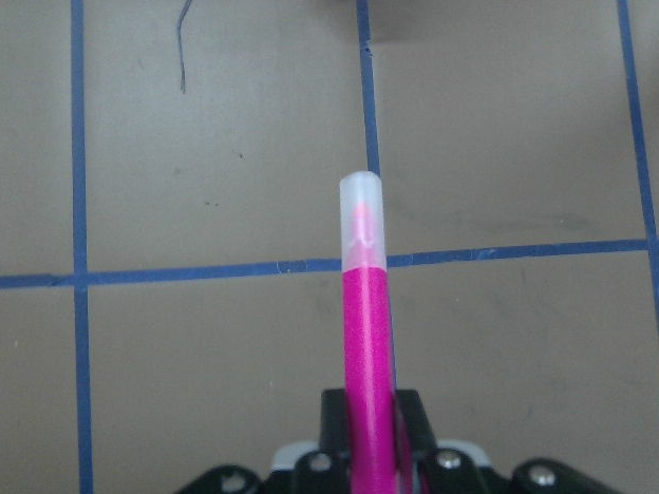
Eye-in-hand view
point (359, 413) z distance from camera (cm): 14.8
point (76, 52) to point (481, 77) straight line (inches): 13.5
